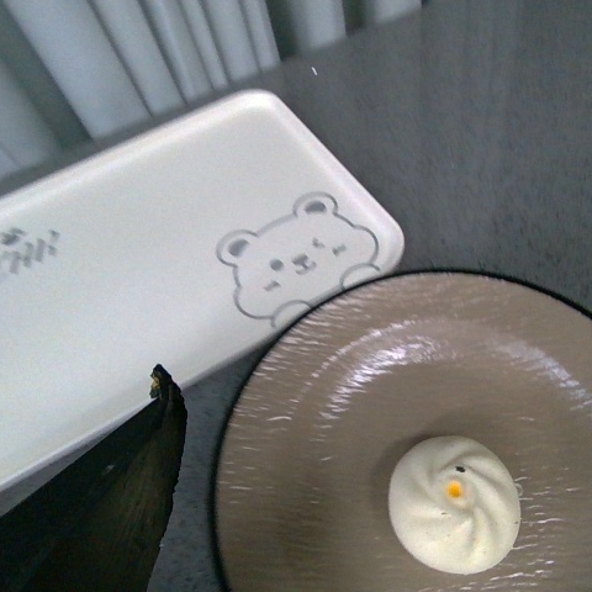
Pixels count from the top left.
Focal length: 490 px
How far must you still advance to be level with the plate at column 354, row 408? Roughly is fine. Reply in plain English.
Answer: Ignoring sideways offset, the plate at column 354, row 408 is ahead of the fingertips along the tool axis by 0.12m.
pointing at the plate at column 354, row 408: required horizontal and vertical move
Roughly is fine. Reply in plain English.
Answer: To aim the arm at the plate at column 354, row 408, jog it 0.00m to the left and 0.11m down.
